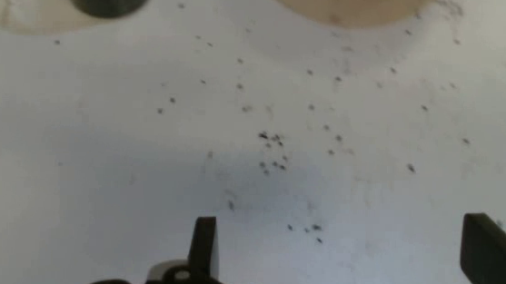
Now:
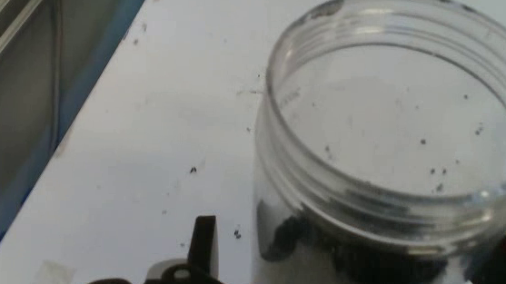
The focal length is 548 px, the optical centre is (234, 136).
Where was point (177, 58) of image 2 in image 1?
out of view
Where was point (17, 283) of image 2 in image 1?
out of view
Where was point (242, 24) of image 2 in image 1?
out of view
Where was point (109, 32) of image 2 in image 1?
out of view
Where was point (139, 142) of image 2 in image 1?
out of view
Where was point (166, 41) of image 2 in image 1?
out of view
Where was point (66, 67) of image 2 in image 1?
out of view
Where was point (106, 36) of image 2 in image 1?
out of view
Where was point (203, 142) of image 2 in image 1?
out of view
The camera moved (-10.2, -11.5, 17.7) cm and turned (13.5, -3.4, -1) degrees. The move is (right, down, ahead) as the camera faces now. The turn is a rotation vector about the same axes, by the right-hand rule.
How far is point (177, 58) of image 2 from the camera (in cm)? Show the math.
Same point in image 1: out of view, so can't triangulate
Estimated depth ≈ 38.0 cm
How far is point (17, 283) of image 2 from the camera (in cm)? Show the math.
Same point in image 1: out of view, so can't triangulate
Estimated depth ≈ 28.3 cm
